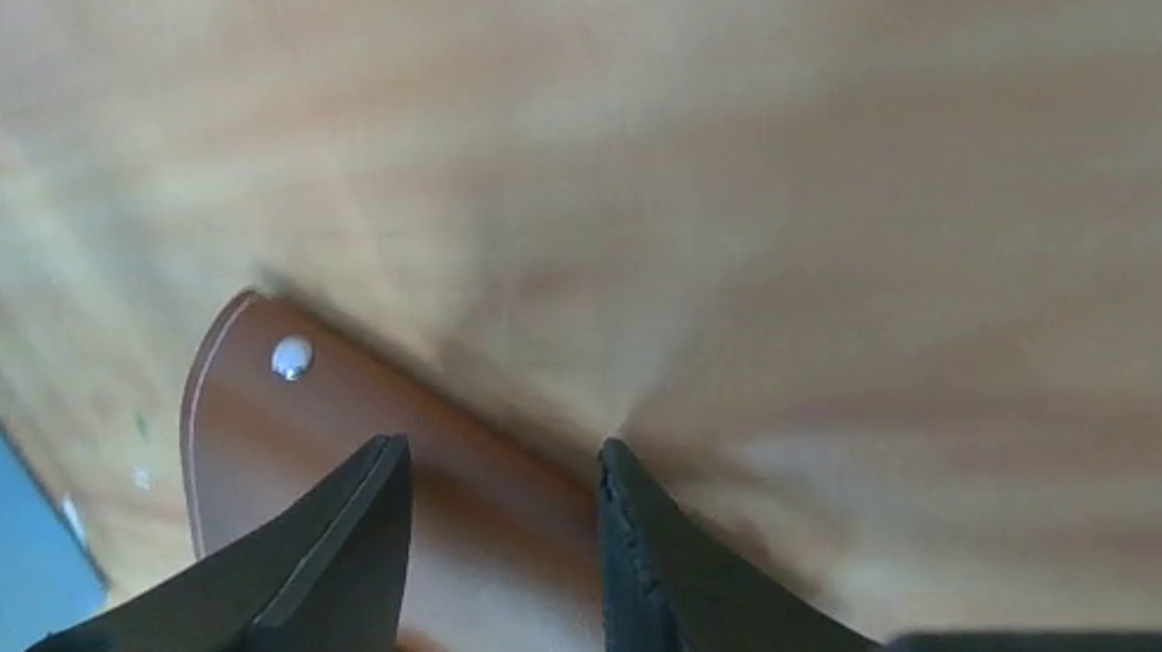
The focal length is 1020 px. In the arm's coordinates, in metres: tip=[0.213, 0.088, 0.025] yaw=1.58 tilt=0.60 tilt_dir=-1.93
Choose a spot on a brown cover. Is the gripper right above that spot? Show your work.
Brown cover: pixel (499, 613)
Going straight down, the gripper lands at: (538, 410)
Offset right in the picture ≈ 0.004 m
Offset up in the picture ≈ -0.029 m
Picture right, in the arm's axes = (cos(yaw), sin(yaw)) = (cos(1.58), sin(1.58)) = (-0.009, 1.000)
Picture up, in the arm's axes = (-sin(yaw), cos(yaw)) = (-1.000, -0.009)
Move = offset right × picture right + offset up × picture up = 0.004 × (-0.009, 1.000) + (-0.029) × (-1.000, -0.009) = (0.029, 0.004) m
Target = tip + move = (0.213, 0.088) + (0.029, 0.004) = (0.242, 0.092) m
Length of the move = √(0.029² + 0.004²) = 0.029 m
Lined up (within 0.02 m)? 0.029 ≥ 0.02, so no
